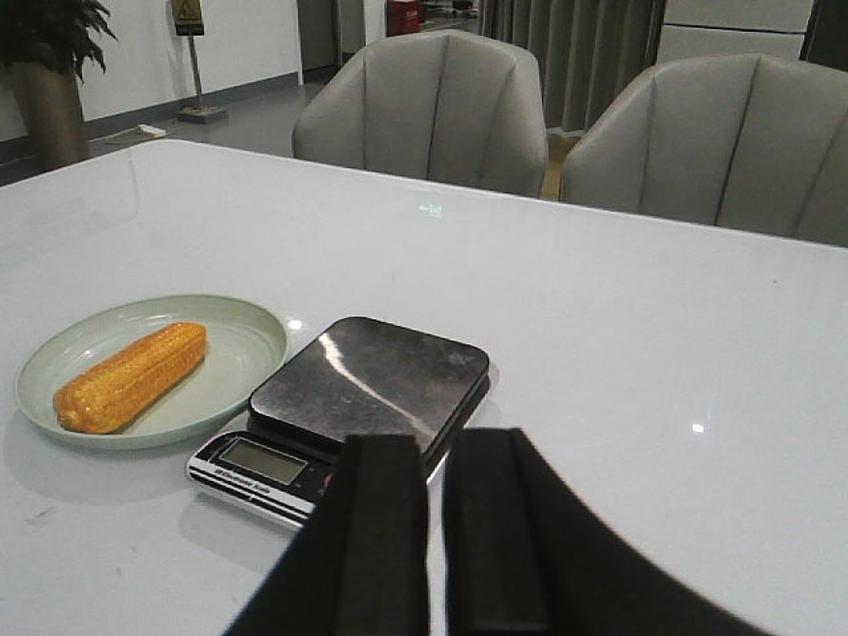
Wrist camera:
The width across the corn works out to 4.4 centimeters.
